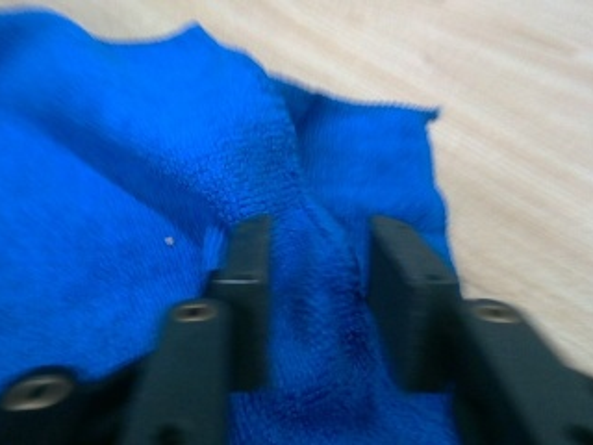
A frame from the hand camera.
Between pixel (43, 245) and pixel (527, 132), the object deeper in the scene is pixel (527, 132).
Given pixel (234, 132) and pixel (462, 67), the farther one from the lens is pixel (462, 67).
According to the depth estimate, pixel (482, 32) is 8.3 in from the camera.
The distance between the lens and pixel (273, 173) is 4.5 in.
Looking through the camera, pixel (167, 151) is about 4.3 in away.
